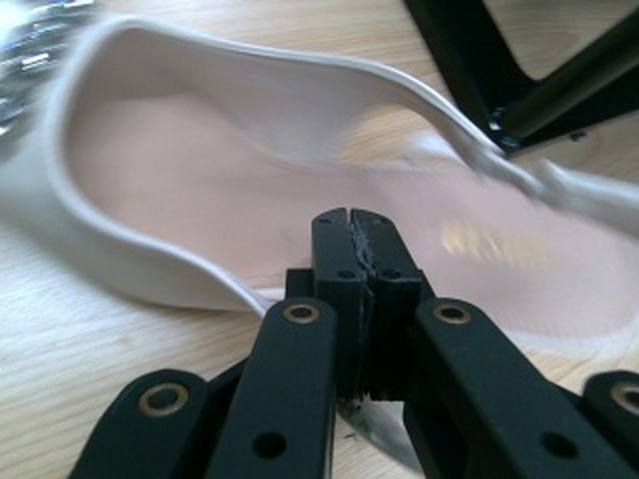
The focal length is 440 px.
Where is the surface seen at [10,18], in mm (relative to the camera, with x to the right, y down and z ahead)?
(-109, -78, 148)

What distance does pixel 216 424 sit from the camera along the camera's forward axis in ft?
0.209

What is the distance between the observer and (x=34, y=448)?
120 millimetres

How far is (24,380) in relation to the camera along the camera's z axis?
123mm

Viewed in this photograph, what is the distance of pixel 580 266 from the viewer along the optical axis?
0.706 feet

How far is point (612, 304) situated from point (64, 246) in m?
0.240

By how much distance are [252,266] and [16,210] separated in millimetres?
79

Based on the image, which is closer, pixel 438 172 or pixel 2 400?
pixel 2 400

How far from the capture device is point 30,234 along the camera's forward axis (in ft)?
0.440

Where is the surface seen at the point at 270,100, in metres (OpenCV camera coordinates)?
(-0.019, -0.054, 0.169)

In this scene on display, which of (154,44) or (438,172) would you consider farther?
(438,172)

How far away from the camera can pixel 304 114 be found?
0.570 feet

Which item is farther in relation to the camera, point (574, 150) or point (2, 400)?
point (574, 150)

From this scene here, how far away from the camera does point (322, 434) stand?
0.051 meters

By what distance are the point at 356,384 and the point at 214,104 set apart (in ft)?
0.410

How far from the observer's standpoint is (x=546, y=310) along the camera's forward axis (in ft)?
0.658

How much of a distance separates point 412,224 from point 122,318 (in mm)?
120
